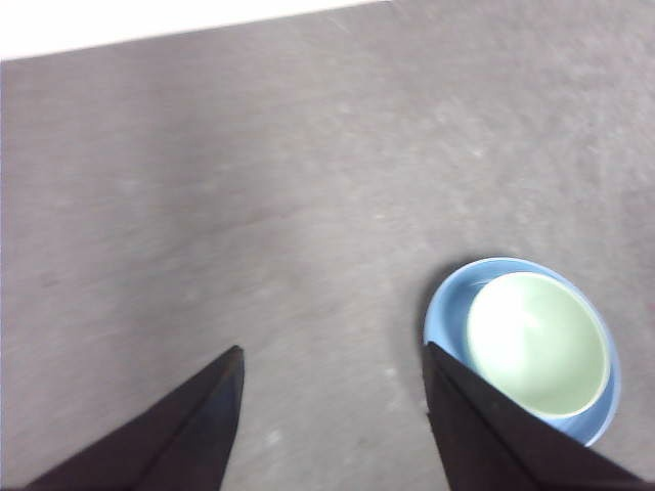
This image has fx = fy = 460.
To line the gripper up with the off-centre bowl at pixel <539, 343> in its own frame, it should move 21.5 centimetres right and 19.7 centimetres down.
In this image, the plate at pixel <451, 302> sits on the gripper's right.
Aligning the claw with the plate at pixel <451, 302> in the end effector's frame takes 12.1 centimetres right and 15.4 centimetres down.
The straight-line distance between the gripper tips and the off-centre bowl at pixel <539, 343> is 43.3 centimetres.
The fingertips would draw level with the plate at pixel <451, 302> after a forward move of 33.0 centimetres.
